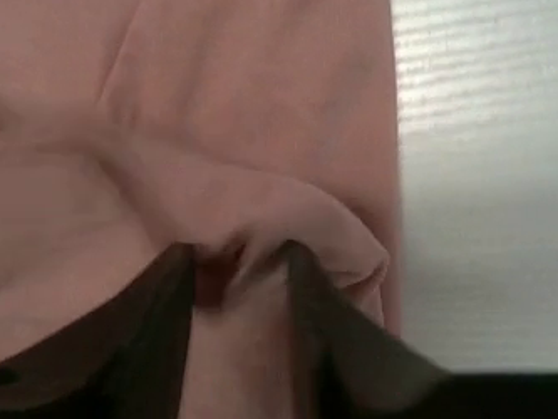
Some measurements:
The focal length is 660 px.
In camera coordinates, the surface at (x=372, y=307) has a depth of 19.4 cm.
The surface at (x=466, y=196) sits 19.9 cm from the camera.
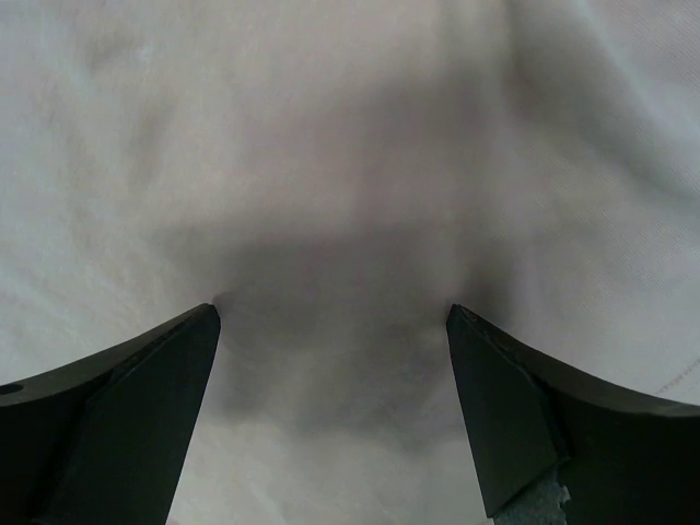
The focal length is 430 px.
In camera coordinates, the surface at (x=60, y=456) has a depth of 7.0 cm.
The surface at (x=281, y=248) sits 14.0 cm from the camera.
